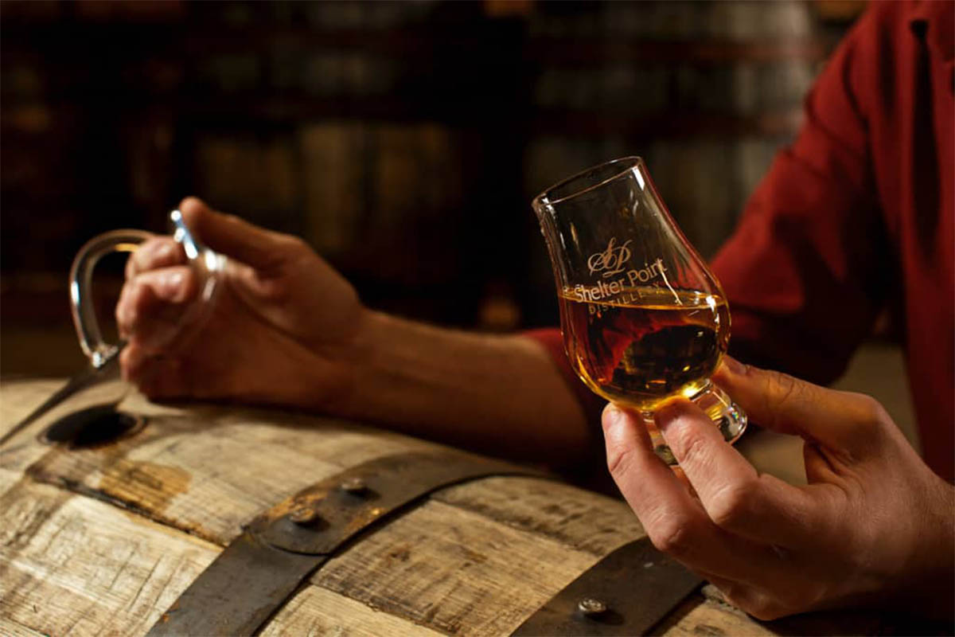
Width-wise, the glass of whisky at 635,297 comes in at six centimetres.
At its longest, the glass of whisky at 635,297 measures roughly eleven centimetres.
Relative to the camera, the glass of whisky at 635,297 sits at a depth of fifty-two centimetres.
